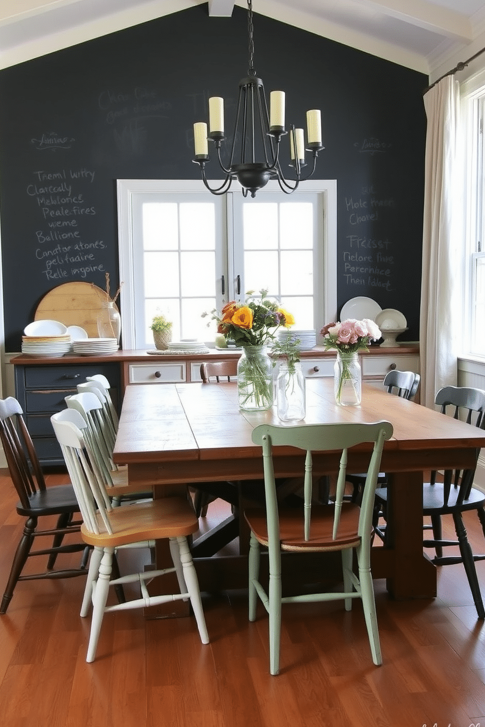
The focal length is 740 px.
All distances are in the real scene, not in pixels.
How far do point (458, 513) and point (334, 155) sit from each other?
3527 millimetres

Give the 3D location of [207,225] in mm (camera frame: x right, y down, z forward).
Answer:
(-271, -1070, 5688)

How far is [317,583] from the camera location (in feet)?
9.98

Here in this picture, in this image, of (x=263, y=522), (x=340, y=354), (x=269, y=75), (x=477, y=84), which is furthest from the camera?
(x=269, y=75)

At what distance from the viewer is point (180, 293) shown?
5.73 metres

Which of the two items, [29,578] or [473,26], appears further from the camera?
[473,26]

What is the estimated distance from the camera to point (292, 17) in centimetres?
556

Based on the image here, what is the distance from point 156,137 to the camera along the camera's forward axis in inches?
219

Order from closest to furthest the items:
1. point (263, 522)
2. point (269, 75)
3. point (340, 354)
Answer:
point (263, 522) → point (340, 354) → point (269, 75)

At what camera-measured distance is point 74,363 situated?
5191mm

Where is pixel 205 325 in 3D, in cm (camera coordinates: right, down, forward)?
(-29, -29, 574)

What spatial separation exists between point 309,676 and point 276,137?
7.00ft

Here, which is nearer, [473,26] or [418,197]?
[473,26]

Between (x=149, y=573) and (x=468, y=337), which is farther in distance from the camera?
(x=468, y=337)

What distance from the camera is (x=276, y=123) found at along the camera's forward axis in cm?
301

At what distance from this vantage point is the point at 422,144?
5.71 meters

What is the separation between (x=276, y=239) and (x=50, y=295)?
178 cm

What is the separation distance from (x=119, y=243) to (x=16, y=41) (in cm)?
158

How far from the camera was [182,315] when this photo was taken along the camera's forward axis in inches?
226

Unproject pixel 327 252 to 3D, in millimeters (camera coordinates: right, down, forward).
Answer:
(663, -867, 5734)

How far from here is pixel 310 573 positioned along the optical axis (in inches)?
119

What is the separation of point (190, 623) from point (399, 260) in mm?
3743

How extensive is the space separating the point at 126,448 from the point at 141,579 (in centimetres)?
52
